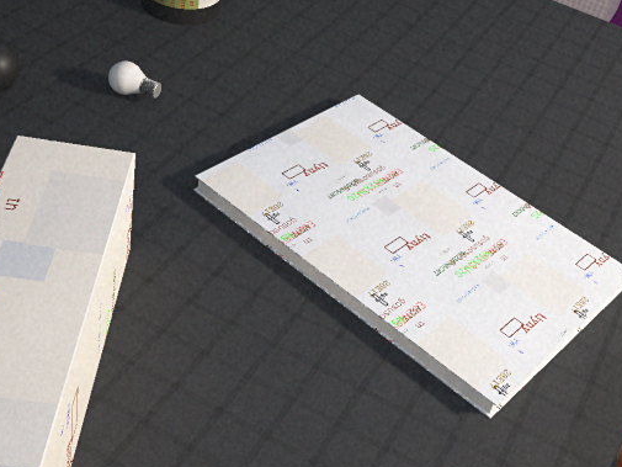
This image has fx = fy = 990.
the book at (x=419, y=247) camera distance: 64 cm
depth difference (the spot at pixel (x=44, y=60) farther than the box at (x=9, y=361)): 30 cm
the box at (x=9, y=361) → the book at (x=419, y=247) length: 28 cm
